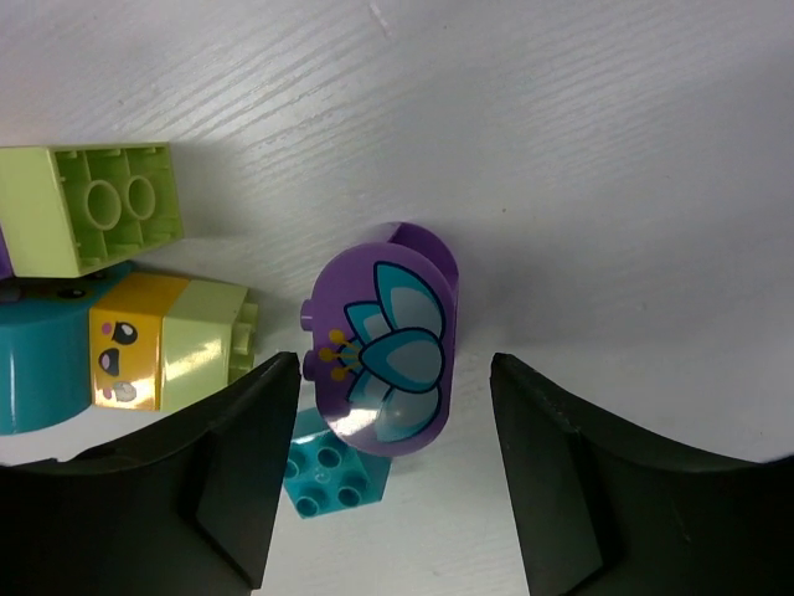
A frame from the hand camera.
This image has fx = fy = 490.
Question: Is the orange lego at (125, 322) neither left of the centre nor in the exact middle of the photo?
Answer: No.

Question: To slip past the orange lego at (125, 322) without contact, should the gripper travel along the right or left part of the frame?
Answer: Right.

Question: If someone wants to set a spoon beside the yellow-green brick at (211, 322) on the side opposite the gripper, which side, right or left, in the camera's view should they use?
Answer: Left.

